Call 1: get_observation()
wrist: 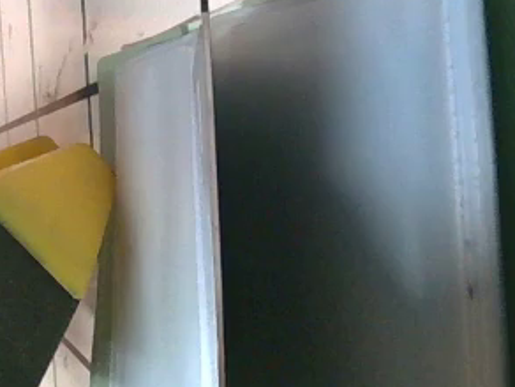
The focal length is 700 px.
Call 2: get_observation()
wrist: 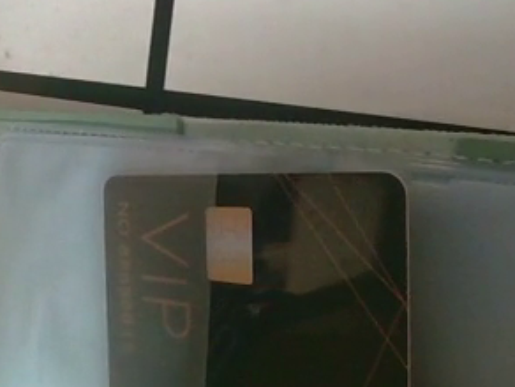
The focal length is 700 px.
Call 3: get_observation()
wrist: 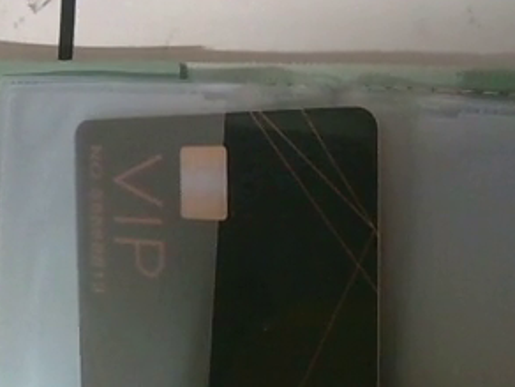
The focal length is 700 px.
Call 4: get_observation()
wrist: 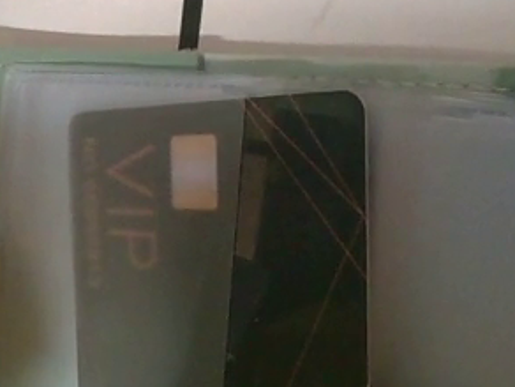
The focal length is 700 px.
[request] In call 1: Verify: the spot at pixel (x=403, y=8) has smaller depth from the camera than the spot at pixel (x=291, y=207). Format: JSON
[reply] {"value": true}
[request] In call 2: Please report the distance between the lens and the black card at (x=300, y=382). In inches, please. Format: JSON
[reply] {"value_in": 3.9}
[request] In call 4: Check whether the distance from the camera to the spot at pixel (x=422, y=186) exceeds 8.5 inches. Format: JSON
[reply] {"value": false}
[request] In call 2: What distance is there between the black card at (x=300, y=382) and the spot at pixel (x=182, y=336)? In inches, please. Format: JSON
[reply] {"value_in": 0.8}
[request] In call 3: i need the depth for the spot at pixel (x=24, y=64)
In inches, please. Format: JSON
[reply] {"value_in": 5.2}
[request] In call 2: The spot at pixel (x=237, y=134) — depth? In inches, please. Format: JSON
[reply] {"value_in": 4.3}
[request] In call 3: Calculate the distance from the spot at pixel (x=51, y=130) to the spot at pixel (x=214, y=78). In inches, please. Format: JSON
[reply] {"value_in": 1.5}
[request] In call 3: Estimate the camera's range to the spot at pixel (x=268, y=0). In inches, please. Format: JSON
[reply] {"value_in": 4.2}
